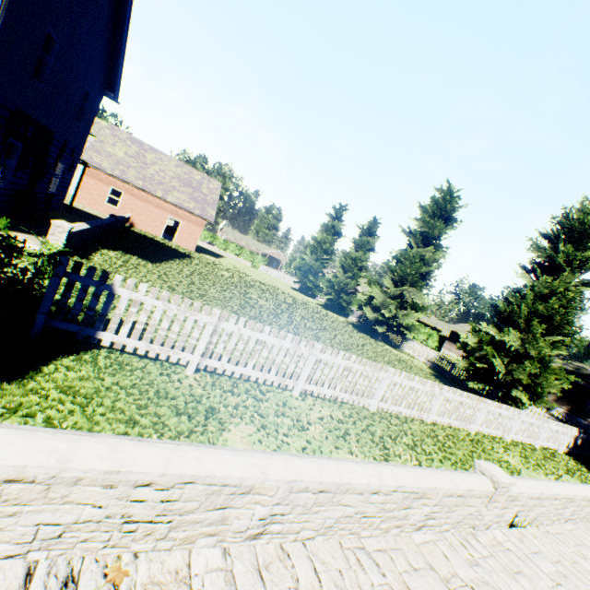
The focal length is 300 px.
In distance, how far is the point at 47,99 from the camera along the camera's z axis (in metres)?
10.3

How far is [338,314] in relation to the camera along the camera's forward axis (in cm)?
3203

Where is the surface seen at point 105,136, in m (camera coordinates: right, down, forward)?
(-17.07, -14.24, 26.58)

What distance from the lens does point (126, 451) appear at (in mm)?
2197

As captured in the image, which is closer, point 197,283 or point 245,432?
point 245,432

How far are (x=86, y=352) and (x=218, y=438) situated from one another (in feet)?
8.90

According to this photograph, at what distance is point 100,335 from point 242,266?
1307 inches

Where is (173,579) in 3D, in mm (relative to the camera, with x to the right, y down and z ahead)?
(-942, 2211, 2293)

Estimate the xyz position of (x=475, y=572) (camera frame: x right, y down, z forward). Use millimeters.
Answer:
(2321, 3567, 3799)

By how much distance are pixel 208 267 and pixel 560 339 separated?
21.0 meters

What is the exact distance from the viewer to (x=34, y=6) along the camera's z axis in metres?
7.87

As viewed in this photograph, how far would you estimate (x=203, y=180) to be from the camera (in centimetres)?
3152

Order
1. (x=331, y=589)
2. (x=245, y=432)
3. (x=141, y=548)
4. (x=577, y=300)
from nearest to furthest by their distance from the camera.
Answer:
(x=141, y=548) → (x=331, y=589) → (x=245, y=432) → (x=577, y=300)

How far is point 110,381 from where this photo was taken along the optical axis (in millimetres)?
4379

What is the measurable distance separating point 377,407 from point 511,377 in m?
11.7

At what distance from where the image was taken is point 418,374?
1698 cm

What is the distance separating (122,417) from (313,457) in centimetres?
247

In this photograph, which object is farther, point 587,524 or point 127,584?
point 587,524

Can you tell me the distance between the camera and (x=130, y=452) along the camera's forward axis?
2.21 meters

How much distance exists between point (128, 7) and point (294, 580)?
760 inches

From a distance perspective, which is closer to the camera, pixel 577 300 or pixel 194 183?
pixel 577 300

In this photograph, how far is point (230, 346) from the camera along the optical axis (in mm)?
5918

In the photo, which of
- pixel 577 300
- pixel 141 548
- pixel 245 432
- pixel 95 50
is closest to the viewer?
pixel 141 548
